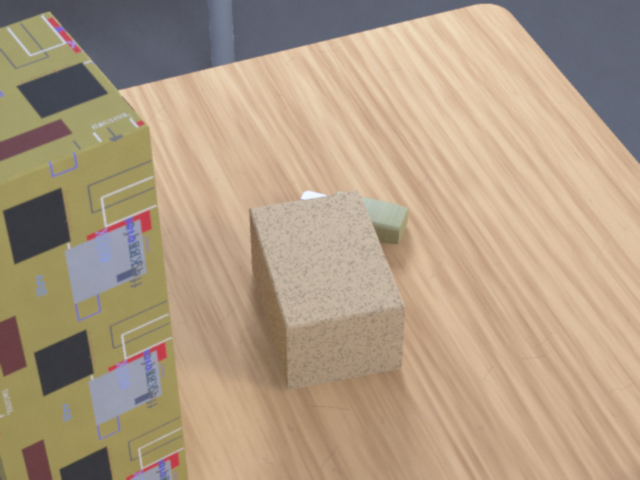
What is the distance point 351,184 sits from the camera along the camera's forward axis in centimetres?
69.3

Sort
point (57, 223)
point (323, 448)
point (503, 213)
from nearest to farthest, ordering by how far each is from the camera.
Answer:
point (57, 223), point (323, 448), point (503, 213)

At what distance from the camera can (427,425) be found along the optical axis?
586mm

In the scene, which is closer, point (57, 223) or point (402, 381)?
point (57, 223)

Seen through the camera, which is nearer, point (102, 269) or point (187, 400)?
point (102, 269)

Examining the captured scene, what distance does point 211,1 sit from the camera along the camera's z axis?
1.636m

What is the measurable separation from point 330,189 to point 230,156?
0.057m

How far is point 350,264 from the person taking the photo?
23.48 inches

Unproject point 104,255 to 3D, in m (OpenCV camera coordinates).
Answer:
(-0.069, 0.005, 0.448)

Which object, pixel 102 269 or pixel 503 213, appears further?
pixel 503 213

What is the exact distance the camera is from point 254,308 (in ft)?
2.079

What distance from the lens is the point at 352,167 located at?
70.3cm

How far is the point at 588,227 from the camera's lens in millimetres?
671

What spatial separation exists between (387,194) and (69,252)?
0.904ft

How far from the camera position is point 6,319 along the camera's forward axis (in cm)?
44.0

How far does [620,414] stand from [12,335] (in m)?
0.271

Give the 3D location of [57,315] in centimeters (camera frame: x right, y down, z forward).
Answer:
(-8.5, 2.5, 45.2)

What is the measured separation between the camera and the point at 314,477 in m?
0.567

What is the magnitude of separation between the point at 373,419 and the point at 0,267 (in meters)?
0.213

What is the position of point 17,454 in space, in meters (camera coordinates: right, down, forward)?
(-0.105, 0.074, 0.484)

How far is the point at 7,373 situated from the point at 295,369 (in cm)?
16.3

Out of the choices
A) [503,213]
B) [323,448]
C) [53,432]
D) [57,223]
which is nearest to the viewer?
[57,223]

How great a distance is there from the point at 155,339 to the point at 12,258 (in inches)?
3.04
